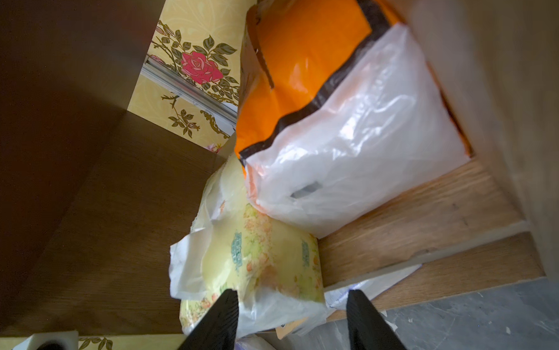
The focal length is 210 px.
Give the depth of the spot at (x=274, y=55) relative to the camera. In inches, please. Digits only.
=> 3.3
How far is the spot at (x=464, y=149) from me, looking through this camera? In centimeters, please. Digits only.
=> 7.6
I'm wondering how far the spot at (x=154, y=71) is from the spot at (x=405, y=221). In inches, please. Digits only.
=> 29.3
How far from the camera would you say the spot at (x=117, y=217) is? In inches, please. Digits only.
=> 10.0
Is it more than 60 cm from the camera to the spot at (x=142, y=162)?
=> No.
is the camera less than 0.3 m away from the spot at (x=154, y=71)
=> No.
